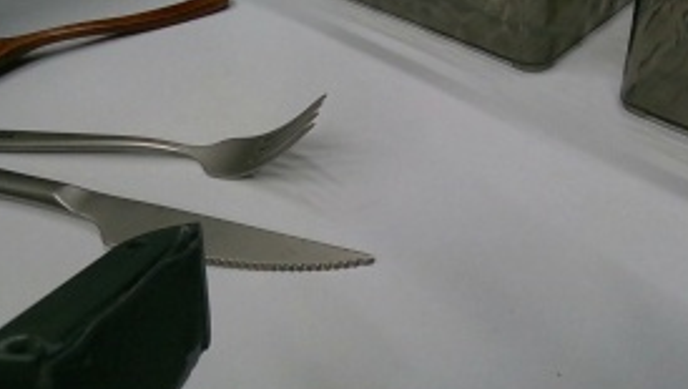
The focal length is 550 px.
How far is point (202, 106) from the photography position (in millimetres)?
258

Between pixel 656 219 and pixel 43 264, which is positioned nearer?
pixel 656 219

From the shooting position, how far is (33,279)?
0.201 m

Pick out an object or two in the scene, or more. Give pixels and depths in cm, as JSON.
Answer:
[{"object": "fork", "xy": [202, 154], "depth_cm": 22.9}, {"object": "knife", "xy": [219, 242], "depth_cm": 19.3}]

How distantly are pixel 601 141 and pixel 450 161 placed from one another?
56 millimetres

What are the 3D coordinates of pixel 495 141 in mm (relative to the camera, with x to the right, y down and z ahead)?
(58, -20, 202)

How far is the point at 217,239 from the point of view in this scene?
0.194m

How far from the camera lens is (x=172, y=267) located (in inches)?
2.94

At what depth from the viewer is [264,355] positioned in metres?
0.160

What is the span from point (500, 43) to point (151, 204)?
0.156m

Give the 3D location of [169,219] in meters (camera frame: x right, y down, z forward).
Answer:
(-0.062, 0.009, 0.207)

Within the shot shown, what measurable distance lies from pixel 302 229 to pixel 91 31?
20.6 centimetres

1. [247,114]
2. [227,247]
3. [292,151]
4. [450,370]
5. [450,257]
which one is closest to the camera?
[450,370]

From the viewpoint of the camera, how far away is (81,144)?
0.815 ft

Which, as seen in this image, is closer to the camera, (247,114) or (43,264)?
(43,264)

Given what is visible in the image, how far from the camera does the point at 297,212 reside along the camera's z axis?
0.198m

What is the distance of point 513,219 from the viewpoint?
175 mm

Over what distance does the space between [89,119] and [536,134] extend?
20.2cm
